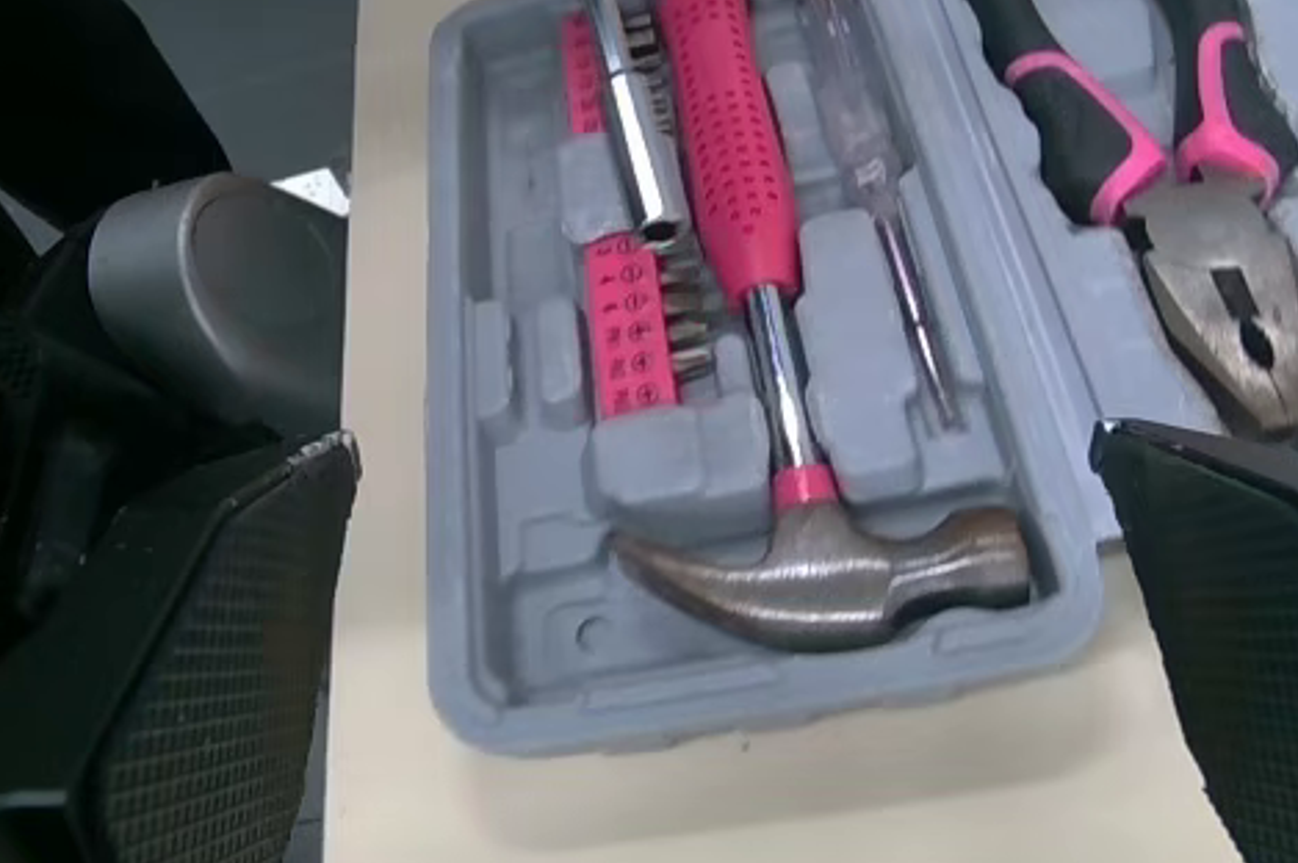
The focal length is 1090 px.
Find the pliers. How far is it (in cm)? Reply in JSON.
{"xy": [1216, 264], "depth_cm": 20.7}
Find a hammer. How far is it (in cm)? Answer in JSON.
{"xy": [834, 587], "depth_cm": 19.5}
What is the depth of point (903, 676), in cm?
18.2
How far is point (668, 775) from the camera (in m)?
0.192
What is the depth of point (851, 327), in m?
0.219
